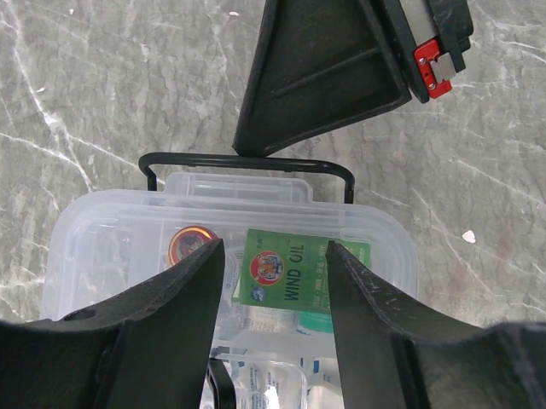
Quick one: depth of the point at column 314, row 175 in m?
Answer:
About 0.291 m
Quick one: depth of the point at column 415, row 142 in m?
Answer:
About 0.280 m
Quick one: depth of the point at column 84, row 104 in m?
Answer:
About 0.332 m
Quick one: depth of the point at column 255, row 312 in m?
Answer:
About 0.165 m
